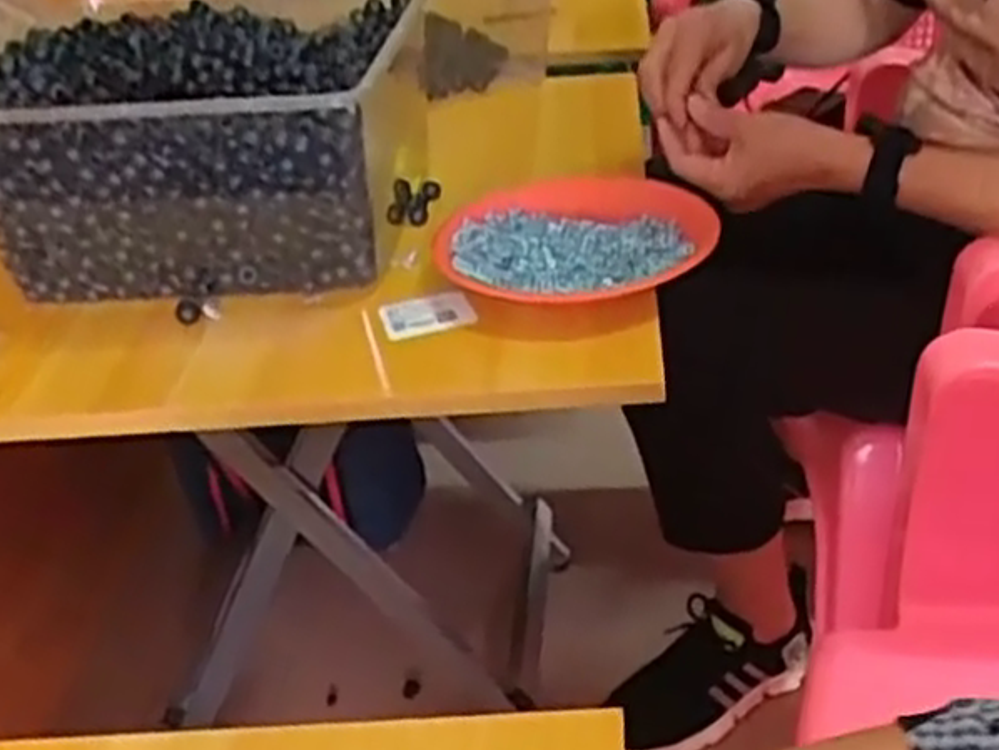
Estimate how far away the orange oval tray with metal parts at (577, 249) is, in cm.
83.9
